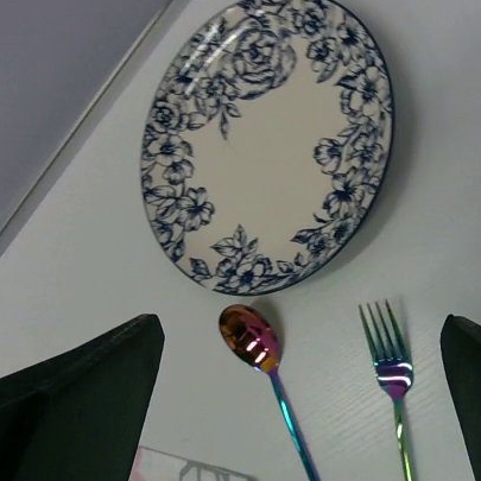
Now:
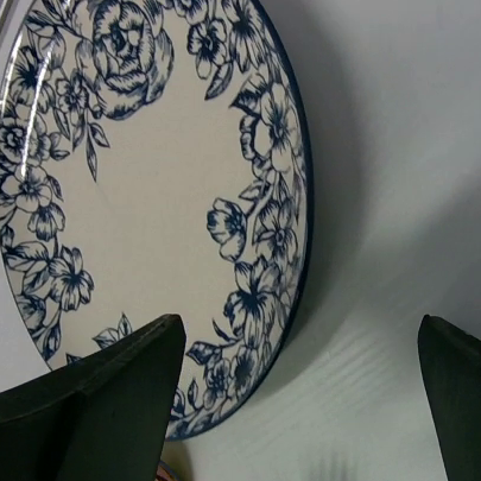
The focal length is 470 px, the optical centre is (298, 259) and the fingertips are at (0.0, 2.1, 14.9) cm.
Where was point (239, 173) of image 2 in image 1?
[338, 122]
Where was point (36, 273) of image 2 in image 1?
[166, 207]
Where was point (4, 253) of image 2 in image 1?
[144, 192]
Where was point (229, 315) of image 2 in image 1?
[327, 207]
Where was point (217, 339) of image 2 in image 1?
[317, 224]
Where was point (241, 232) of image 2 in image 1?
[338, 155]
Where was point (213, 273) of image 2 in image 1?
[314, 185]
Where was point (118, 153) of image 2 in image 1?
[246, 120]
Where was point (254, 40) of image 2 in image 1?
[357, 46]
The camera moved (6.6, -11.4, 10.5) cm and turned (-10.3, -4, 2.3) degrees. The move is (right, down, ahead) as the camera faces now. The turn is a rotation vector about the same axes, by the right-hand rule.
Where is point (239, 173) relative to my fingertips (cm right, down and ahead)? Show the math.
Match in image 1: (338, 122)
Lens distortion: small
With the camera's turn undone = (338, 122) rotated by (10.3, 4, -2.3) degrees = (368, 20)
Parallax in y = 20 − 173 = -153 px
Pixels from centre = 20 − 259 = -239 px
Depth = (focal length × move down − pixels from centre × move ahead) ÷ parallax = (470 × (-11.4) − (-239) × 10.5) ÷ (-153) = (-5358 − (-2509.5)) ÷ (-153) = -2848.5 ÷ (-153) = 18.6 cm
Right of the camera = (x − centre x) × depth ÷ focal length = (239 − 298) × 18.6 ÷ 470 = -2.3 cm
Down from the camera = (y − centre y) × depth ÷ focal length = (173 − 259) × 18.6 ÷ 470 = -3.4 cm
From the fingertips = (right, down, depth) − fingertips = (-2.3, -3.4, 18.6) − (0.0, 2.1, 14.9) = (-2.3, -5.5, 3.7) cm
Between the fingers? no
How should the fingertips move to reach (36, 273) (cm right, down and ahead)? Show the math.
Match in image 1: (166, 207)
Lens distortion: small
With the camera's turn undone = (166, 207) rotated by (10.3, 4, -2.3) degrees = (193, 125)
Parallax in x = 193 − 36 = 157 px
Pixels from centre = 193 − 298 = -105 px
Depth = (focal length × move right − pixels from centre × move ahead) ÷ parallax = (470 × 6.6 − (-105) × 10.5) ÷ 157 = (3102 − (-1102.5)) ÷ 157 = 4204.5 ÷ 157 = 26.8 cm
Right of the camera ≈ -15.2 cm
Down from the camera ≈ 0.8 cm
From the fingertips = (right, down, depth) − fingertips = (-15.2, 0.8, 26.8) − (0.0, 2.1, 14.9) = (-15.2, -1.3, 11.9) cm
Between the fingers? no
